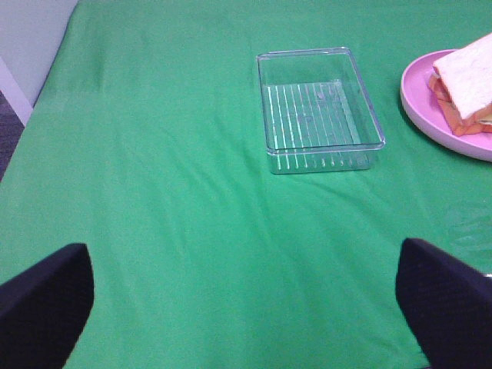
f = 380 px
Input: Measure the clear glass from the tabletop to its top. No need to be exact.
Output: 41 mm
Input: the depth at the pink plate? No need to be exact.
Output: 521 mm
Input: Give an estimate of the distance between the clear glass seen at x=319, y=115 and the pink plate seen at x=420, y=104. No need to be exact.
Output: 138 mm
